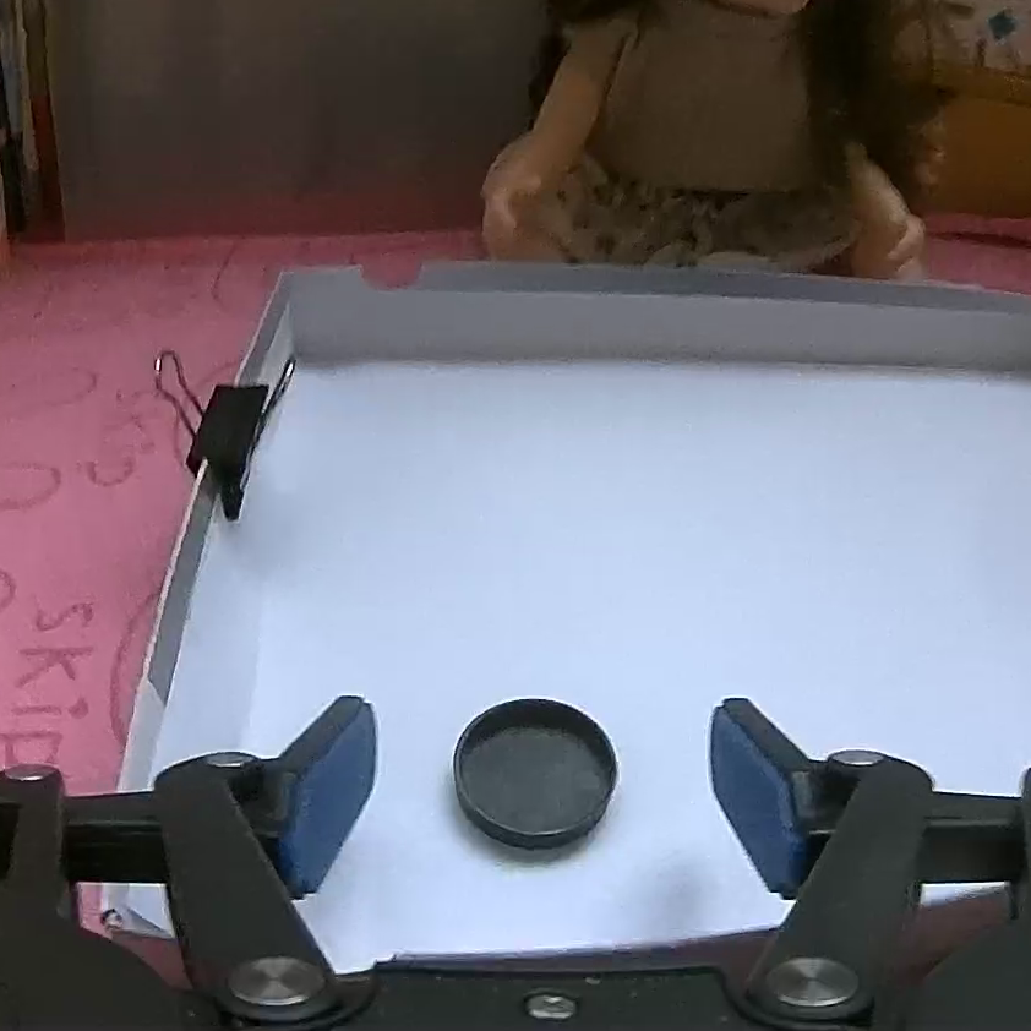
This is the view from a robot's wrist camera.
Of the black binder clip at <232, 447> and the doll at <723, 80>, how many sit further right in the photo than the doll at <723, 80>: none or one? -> none
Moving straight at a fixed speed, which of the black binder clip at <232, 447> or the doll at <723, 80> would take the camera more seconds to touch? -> the doll
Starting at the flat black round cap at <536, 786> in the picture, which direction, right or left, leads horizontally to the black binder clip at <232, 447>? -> left
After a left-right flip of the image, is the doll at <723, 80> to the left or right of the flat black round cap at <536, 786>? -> left
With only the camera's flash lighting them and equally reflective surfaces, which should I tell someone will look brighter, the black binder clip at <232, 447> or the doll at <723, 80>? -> the black binder clip
